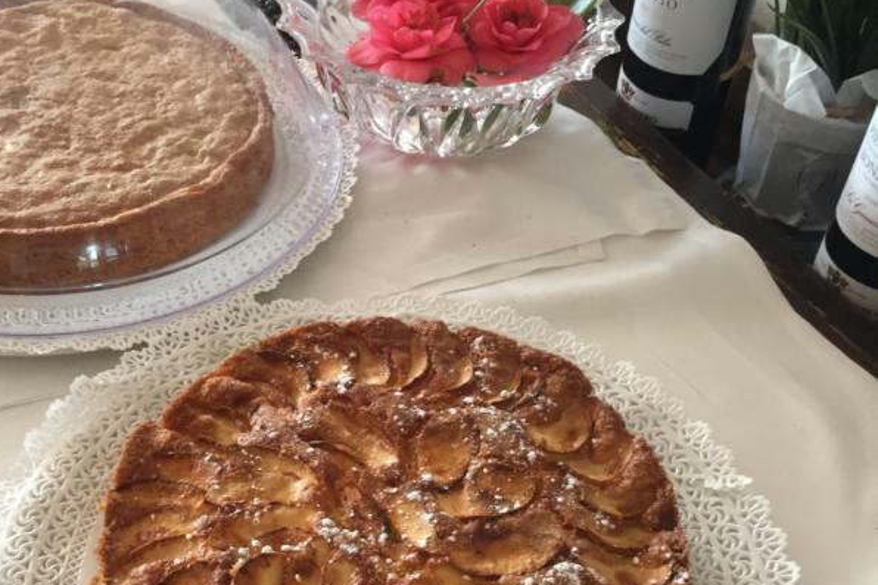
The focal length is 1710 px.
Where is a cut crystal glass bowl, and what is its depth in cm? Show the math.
Position in the image: (430, 102)
Opposite edges: (283, 13), (587, 78)
Size in the image = sqrt((587 - 283)**2 + (78 - 13)**2) = 311 px
True size ~ 20.4 cm
Depth = focal length * true size / size in the image = 1710 * 20.4 / 311 = 112.2 cm
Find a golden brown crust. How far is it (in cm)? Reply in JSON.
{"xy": [397, 572], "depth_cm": 87.0}
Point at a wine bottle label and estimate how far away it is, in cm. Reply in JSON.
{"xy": [681, 15], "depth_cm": 110.5}
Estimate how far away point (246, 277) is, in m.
1.02
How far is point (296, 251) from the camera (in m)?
1.04
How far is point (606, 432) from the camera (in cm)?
93.0
